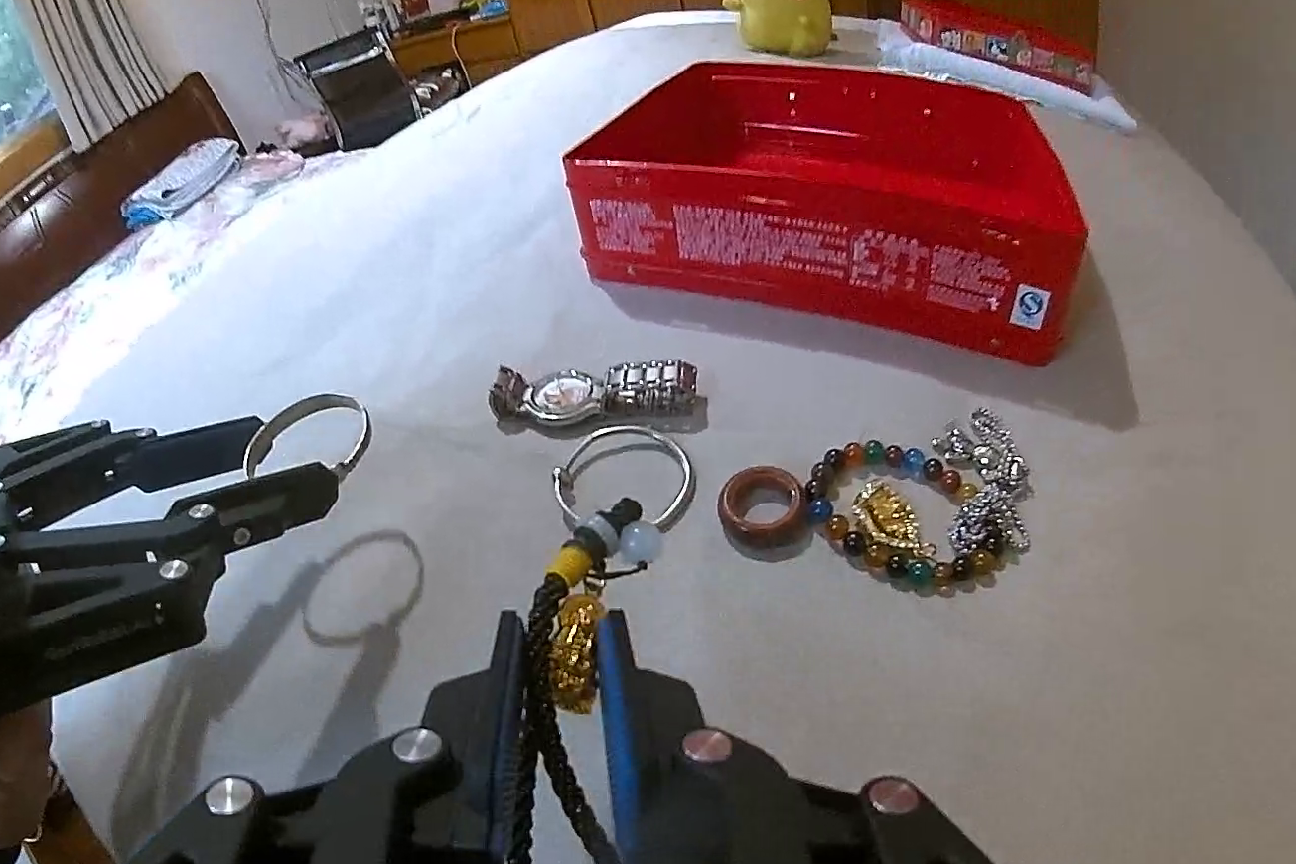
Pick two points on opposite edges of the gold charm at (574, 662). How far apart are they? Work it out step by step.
True span ≈ 2.5 cm
Endpoints: (569, 711), (582, 593)
Span in the image = √((582 − 569)² + (711 − 593)²) = 119 px
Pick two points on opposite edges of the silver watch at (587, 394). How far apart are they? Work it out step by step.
True span ≈ 8.3 cm
Endpoints: (488, 398), (696, 390)
Span in the image = √((696 − 488)² + (398 − 390)²) = 208 px
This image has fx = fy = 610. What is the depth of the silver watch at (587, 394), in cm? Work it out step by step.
Distance = focal length × true span / span in the image = 610 × 8.3 / 208 = 24.3 cm
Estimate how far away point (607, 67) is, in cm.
66.0
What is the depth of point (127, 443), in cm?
17.2
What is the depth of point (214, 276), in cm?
47.7
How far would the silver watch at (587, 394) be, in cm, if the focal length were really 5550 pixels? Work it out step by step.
Distance = focal length × true span / span in the image = 5550 × 8.3 / 208 = 221.5 cm
